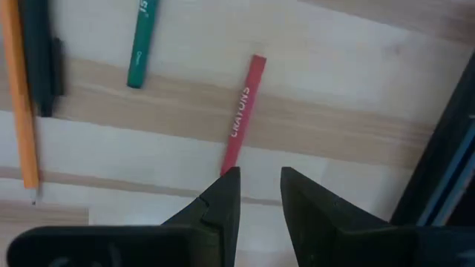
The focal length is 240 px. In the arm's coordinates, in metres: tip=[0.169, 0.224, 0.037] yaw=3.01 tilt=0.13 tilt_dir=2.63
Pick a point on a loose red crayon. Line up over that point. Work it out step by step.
Loose red crayon: pixel (241, 111)
Spot straight below the gripper: (245, 133)
Error right in the picture: about -0.002 m
Error up in the picture: about 0.015 m
Picture right, in the arm's axes = (cos(yaw), sin(yaw)) = (cos(3.01), sin(3.01)) = (-0.991, 0.131)
Picture up, in the arm's axes = (-sin(yaw), cos(yaw)) = (-0.131, -0.991)
Move = error right * picture right + error up * picture up = -0.002 * (-0.991, 0.131) + 0.015 * (-0.131, -0.991) = (0.000, -0.015) m
New position = tip + move = (0.169, 0.224) + (0.000, -0.015) = (0.169, 0.209) m
Length of the move = sqrt(0.000^2 + (-0.015)^2) = 0.015 m
Lined up before the move (within 0.02 m)? 0.015 < 0.02, so yes
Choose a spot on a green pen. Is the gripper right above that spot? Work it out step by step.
Green pen: pixel (141, 44)
Spot straight below the gripper: (245, 133)
Error right in the picture: about -0.056 m
Error up in the picture: about 0.054 m
Picture right, in the arm's axes = (cos(yaw), sin(yaw)) = (cos(3.01), sin(3.01)) = (-0.991, 0.131)
Picture up, in the arm's axes = (-sin(yaw), cos(yaw)) = (-0.131, -0.991)
Move = error right * picture right + error up * picture up = -0.056 * (-0.991, 0.131) + 0.054 * (-0.131, -0.991) = (0.048, -0.061) m
New position = tip + move = (0.169, 0.224) + (0.048, -0.061) = (0.217, 0.163) m
Length of the move = sqrt(0.048^2 + (-0.061)^2) = 0.078 m
Lined up (within 0.02 m)? 0.078 >= 0.02, so no
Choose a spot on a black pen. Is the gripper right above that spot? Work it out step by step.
Black pen: pixel (41, 60)
Spot straight below the gripper: (245, 133)
Error right in the picture: about -0.105 m
Error up in the picture: about 0.048 m
Picture right, in the arm's axes = (cos(yaw), sin(yaw)) = (cos(3.01), sin(3.01)) = (-0.991, 0.131)
Picture up, in the arm's axes = (-sin(yaw), cos(yaw)) = (-0.131, -0.991)
Move = error right * picture right + error up * picture up = -0.105 * (-0.991, 0.131) + 0.048 * (-0.131, -0.991) = (0.098, -0.061) m
New position = tip + move = (0.169, 0.224) + (0.098, -0.061) = (0.267, 0.163) m
Length of the move = sqrt(0.098^2 + (-0.061)^2) = 0.115 m
Lined up (within 0.02 m)? 0.115 >= 0.02, so no
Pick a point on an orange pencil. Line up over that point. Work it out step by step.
Orange pencil: pixel (18, 96)
Spot straight below the gripper: (245, 133)
Error right in the picture: about -0.123 m
Error up in the picture: about 0.029 m
Picture right, in the arm's axes = (cos(yaw), sin(yaw)) = (cos(3.01), sin(3.01)) = (-0.991, 0.131)
Picture up, in the arm's axes = (-sin(yaw), cos(yaw)) = (-0.131, -0.991)
Move = error right * picture right + error up * picture up = -0.123 * (-0.991, 0.131) + 0.029 * (-0.131, -0.991) = (0.118, -0.045) m
New position = tip + move = (0.169, 0.224) + (0.118, -0.045) = (0.287, 0.179) m
Length of the move = sqrt(0.118^2 + (-0.045)^2) = 0.126 m
Lined up before the move (within 0.02 m)? 0.126 >= 0.02, so no
